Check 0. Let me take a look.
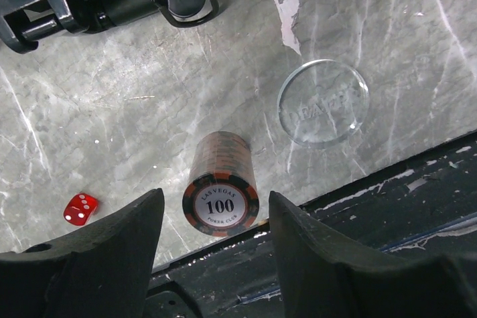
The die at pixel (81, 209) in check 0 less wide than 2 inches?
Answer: yes
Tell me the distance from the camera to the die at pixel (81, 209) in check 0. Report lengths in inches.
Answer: 8.4 inches
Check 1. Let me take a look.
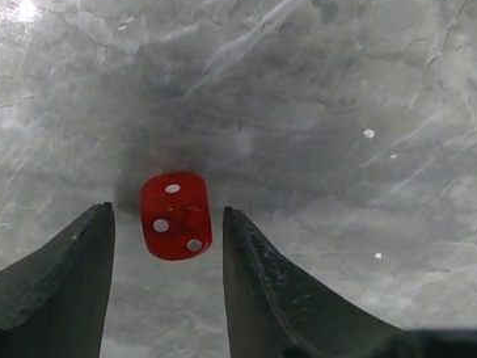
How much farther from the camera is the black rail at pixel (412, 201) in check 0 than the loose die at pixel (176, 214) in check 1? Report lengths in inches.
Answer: 2.9 inches
